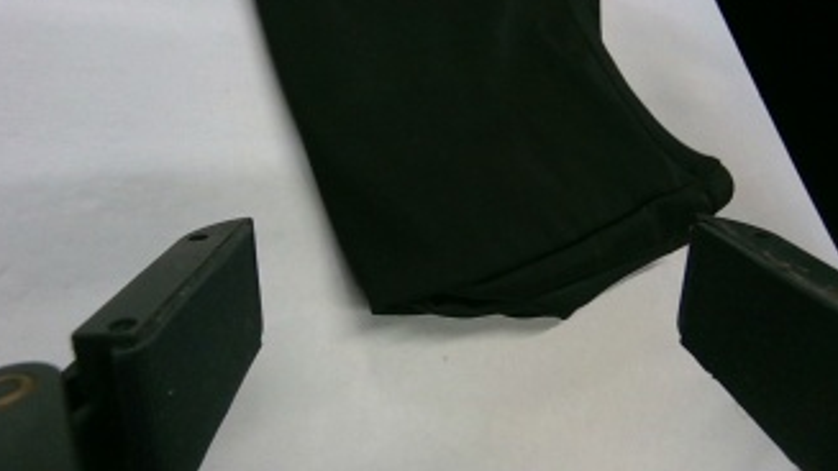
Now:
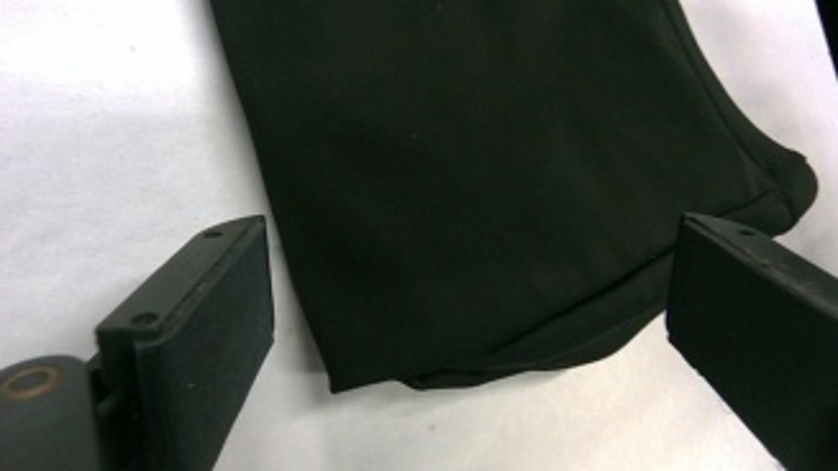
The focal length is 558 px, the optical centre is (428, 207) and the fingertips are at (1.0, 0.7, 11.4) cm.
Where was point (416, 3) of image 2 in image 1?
[410, 56]
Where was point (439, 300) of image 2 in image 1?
[443, 250]
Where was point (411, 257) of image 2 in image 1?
[420, 220]
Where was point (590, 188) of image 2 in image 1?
[547, 178]
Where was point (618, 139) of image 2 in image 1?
[566, 146]
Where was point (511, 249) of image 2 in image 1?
[491, 216]
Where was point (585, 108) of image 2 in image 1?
[539, 125]
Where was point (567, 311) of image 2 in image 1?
[537, 259]
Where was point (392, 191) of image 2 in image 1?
[403, 177]
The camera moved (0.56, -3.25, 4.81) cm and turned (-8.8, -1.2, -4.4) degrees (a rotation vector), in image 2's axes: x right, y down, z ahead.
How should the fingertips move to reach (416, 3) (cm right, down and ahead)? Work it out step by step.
Match in image 1: (410, 56)
Lens distortion: small
With the camera's turn undone = (410, 56) rotated by (8.8, 1.2, 4.4) degrees = (437, -41)
Disparity in y = -41 - 3 = -44 px
Pixels from centre = -41 - 207 = -248 px
Depth = (focal length * move down - pixels from centre * move ahead) / disparity = (558 * (-3.25) - (-248) * 4.81) / (-44) = (-1813.5 - (-1192.88)) / (-44) = -620.62 / (-44) = 14.1 cm
Right of the camera = (x - centre x) * depth / focal length = (416 - 428) * 14.1 / 558 = -0.3 cm
Down from the camera = (y - centre y) * depth / focal length = (3 - 207) * 14.1 / 558 = -5.2 cm
Offset = (right, down, depth) - fingertips = (-0.3, -5.2, 14.1) - (1.0, 0.7, 11.4) = (-1.3, -5.9, 2.7) cm
Is that point where the fingertips would close? no
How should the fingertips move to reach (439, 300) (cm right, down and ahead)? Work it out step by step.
Match in image 1: (443, 250)
Lens distortion: small
With the camera's turn undone = (443, 250) rotated by (8.8, 1.2, 4.4) degrees = (455, 166)
Disparity in y = 166 - 300 = -134 px
Pixels from centre = 166 - 207 = -41 px
Depth = (focal length * move down - pixels from centre * move ahead) / disparity = (558 * (-3.25) - (-41) * 4.81) / (-134) = (-1813.5 - (-197.21)) / (-134) = -1616.29 / (-134) = 12.1 cm
Right of the camera = (x - centre x) * depth / focal length = (439 - 428) * 12.1 / 558 = 0.2 cm
Down from the camera = (y - centre y) * depth / focal length = (300 - 207) * 12.1 / 558 = 2.0 cm
Offset = (right, down, depth) - fingertips = (0.2, 2.0, 12.1) - (1.0, 0.7, 11.4) = (-0.8, 1.3, 0.7) cm
Is that point where the fingertips would close? maybe
